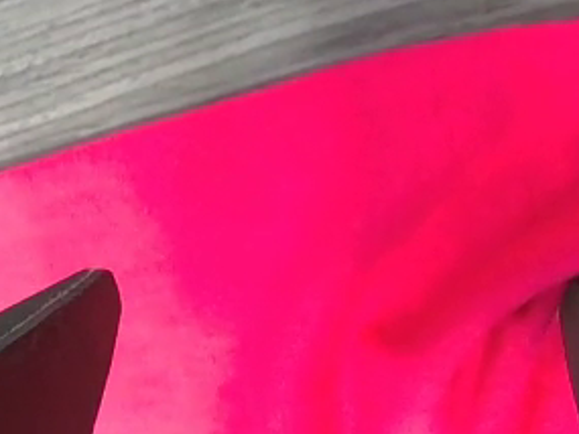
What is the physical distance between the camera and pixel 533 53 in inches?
5.36

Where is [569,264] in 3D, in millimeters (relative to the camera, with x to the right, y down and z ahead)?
(52, 9, 144)

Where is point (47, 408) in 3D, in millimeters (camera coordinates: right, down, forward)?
(-35, 28, 119)

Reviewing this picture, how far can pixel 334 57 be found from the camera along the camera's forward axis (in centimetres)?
15.4

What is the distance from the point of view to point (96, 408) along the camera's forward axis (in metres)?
0.142

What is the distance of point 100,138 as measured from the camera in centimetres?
18.3

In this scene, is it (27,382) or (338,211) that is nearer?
(27,382)

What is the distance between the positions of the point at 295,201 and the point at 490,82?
0.049 metres

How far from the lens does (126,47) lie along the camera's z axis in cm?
17.2

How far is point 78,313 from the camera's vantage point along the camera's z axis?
5.12 inches

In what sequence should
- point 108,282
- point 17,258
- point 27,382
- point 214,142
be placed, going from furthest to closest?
point 17,258 → point 214,142 → point 108,282 → point 27,382

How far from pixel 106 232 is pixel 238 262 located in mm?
35

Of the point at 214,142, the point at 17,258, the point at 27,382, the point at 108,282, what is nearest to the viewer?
the point at 27,382

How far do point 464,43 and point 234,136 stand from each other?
5.2 cm

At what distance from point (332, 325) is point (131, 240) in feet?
0.172

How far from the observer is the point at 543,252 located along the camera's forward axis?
14.6 cm

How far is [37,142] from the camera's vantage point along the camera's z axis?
192 mm

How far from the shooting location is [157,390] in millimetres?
207

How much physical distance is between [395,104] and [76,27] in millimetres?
73

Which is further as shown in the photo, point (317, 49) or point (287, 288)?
point (287, 288)

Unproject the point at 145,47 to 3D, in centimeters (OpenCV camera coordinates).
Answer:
(-3.0, -3.6, 17.0)
